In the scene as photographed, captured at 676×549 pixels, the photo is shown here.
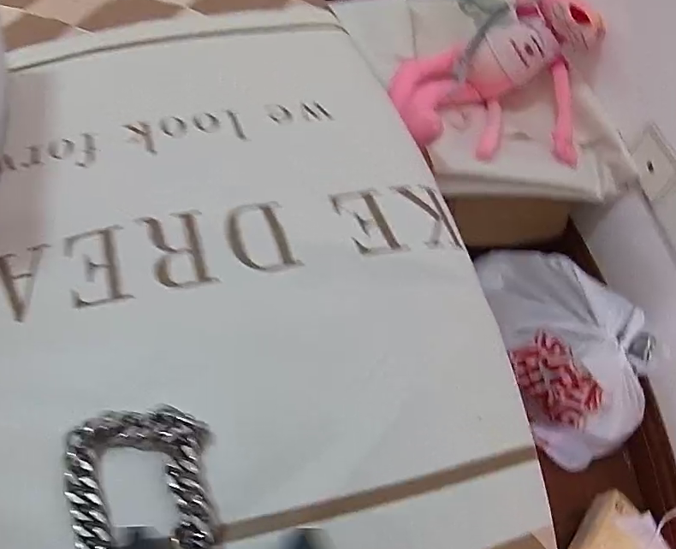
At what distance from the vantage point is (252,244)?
0.553 ft

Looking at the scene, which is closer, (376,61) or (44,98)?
(44,98)

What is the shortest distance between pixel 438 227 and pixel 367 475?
3.73 inches

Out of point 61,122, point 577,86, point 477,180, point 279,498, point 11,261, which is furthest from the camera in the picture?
point 577,86

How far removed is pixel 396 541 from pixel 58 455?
9.3 centimetres

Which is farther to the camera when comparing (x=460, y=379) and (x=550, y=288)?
(x=550, y=288)

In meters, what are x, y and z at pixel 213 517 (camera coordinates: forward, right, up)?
(0.117, -0.030, -0.059)

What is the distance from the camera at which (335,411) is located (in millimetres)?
141

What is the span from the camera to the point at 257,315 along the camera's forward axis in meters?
0.153

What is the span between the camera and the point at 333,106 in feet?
0.726

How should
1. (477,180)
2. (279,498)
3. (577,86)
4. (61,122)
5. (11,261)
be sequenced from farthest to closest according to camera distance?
(577,86)
(477,180)
(61,122)
(11,261)
(279,498)

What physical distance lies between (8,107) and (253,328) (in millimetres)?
156

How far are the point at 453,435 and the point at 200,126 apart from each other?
0.476ft

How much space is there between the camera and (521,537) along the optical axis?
5.20 inches

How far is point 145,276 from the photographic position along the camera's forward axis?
0.154m

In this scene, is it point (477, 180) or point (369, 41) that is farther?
point (369, 41)

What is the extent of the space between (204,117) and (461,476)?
0.160m

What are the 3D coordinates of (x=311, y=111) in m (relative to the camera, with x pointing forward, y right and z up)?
(0.216, -0.008, 0.069)

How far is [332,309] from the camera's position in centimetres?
16.0

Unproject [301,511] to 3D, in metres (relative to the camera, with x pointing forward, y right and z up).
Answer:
(0.123, -0.008, -0.059)

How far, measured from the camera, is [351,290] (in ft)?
0.543

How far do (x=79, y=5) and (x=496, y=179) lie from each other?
482mm

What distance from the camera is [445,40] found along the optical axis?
2.540 feet
